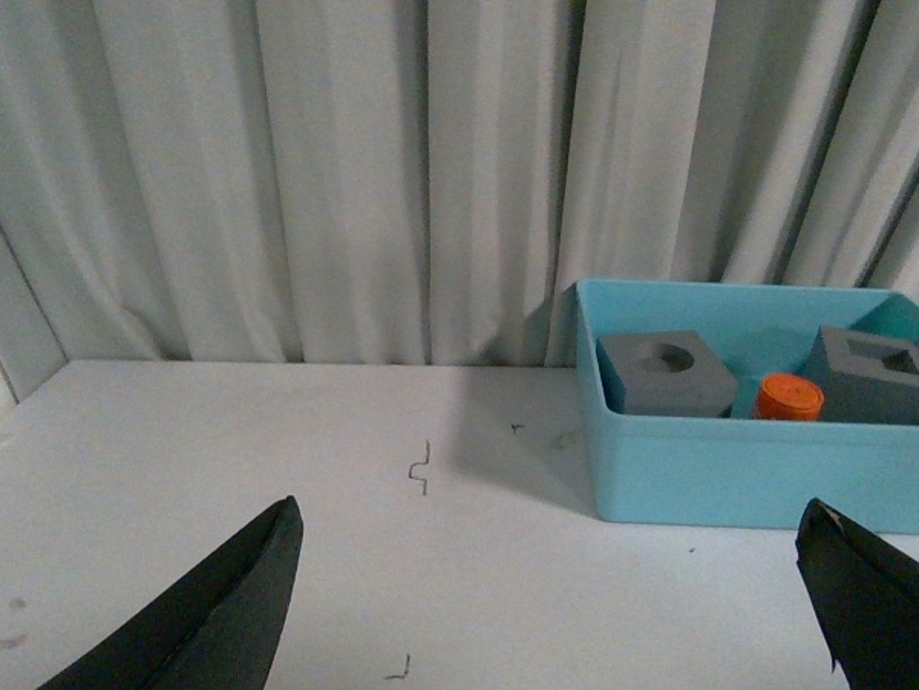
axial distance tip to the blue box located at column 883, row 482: 254 mm
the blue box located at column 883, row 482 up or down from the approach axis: down
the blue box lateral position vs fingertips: right by 273 mm
